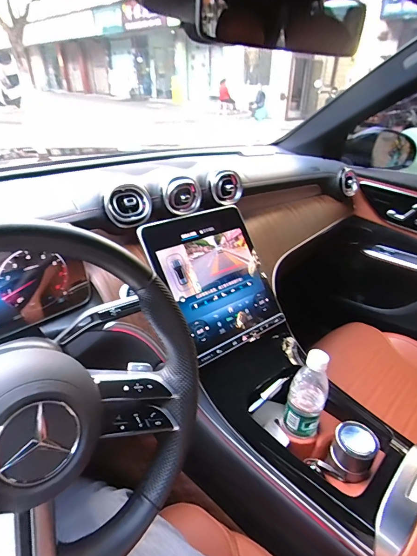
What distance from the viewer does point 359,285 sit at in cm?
138.3

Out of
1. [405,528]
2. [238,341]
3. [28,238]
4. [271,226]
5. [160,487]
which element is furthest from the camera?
[271,226]

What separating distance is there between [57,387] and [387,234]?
3.956 feet

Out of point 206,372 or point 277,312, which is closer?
point 206,372

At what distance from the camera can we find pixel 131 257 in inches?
14.00

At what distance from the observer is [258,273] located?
736mm

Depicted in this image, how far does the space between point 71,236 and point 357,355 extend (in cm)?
110.8

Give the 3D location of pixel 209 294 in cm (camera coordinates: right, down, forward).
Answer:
(0.2, 3.2, 64.9)

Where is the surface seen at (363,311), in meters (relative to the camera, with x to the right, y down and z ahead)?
(0.606, 0.129, 1.302)

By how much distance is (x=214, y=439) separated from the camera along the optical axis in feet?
1.933

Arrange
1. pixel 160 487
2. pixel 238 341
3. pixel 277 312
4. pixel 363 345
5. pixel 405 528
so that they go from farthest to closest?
pixel 363 345 > pixel 277 312 > pixel 238 341 > pixel 405 528 > pixel 160 487

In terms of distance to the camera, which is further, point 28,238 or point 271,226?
point 271,226

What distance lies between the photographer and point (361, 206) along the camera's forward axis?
1.138 m

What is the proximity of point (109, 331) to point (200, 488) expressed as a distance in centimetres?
42.4

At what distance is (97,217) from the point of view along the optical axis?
0.583m

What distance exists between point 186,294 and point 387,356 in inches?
32.98

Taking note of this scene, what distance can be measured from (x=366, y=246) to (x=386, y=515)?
3.236ft

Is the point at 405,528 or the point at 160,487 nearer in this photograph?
the point at 160,487

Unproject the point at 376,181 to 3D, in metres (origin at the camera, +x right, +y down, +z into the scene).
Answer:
(0.575, -0.332, 1.139)

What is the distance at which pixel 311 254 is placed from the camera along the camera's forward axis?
1392 millimetres

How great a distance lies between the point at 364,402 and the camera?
1.162 m

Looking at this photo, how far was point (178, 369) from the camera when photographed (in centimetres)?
40.7

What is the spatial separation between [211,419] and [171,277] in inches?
10.30
